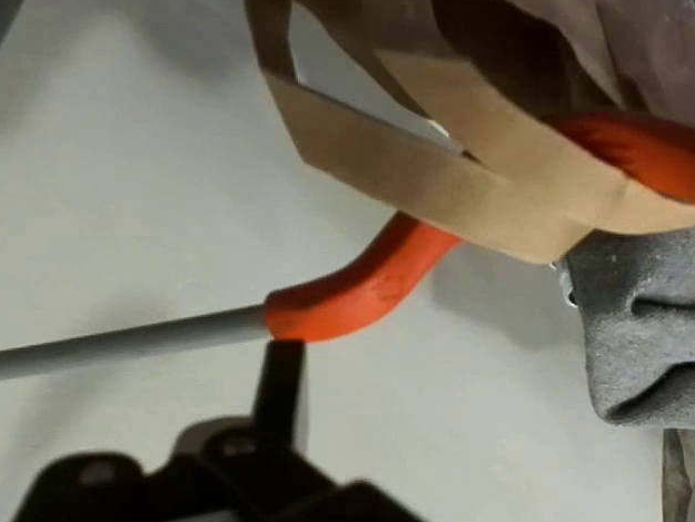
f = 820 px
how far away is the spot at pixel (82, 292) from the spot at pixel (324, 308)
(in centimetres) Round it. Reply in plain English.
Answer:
Straight line: 44 cm.
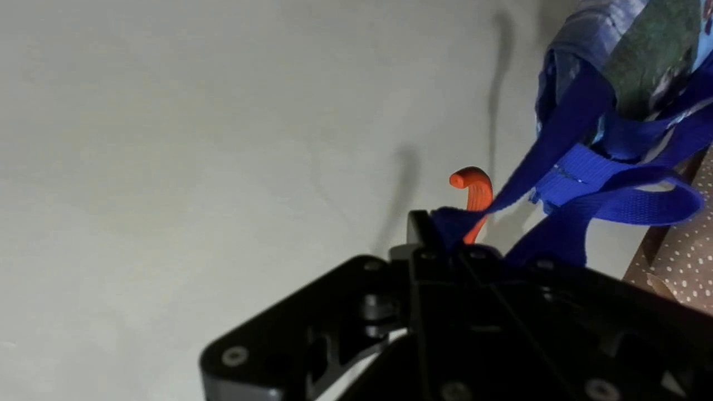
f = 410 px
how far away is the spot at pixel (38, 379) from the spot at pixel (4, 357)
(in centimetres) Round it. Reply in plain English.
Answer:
Straight line: 5 cm.
